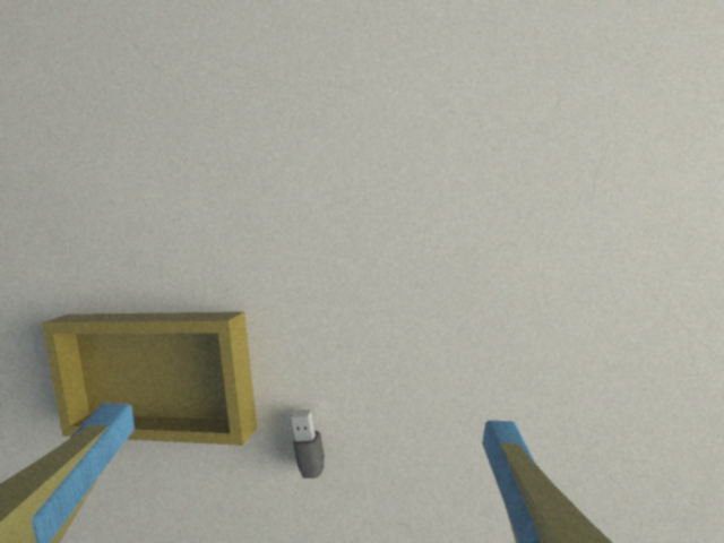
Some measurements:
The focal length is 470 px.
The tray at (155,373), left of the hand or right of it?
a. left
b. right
a
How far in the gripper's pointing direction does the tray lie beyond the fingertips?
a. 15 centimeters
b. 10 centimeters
b
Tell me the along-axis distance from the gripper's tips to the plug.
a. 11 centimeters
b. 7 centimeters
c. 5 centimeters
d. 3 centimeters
b
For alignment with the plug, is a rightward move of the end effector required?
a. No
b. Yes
a
